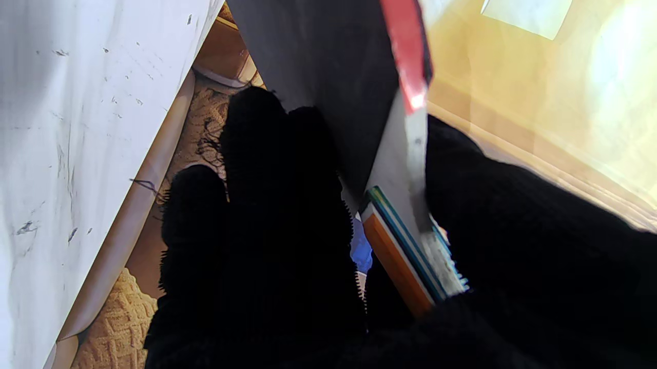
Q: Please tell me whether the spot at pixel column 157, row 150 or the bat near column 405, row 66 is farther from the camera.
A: spot at pixel column 157, row 150
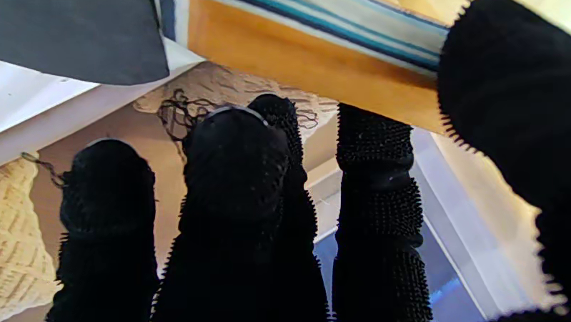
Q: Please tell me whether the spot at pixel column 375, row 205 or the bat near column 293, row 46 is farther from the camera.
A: spot at pixel column 375, row 205
